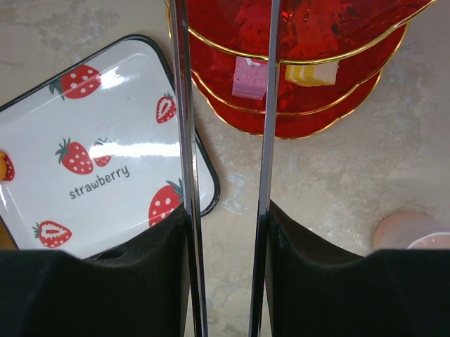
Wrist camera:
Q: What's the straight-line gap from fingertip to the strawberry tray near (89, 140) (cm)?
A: 34.0
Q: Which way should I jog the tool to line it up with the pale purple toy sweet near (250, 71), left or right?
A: right
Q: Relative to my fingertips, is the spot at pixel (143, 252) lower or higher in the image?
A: lower
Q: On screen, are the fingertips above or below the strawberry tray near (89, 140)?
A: below
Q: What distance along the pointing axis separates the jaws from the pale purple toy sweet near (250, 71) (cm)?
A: 11.5
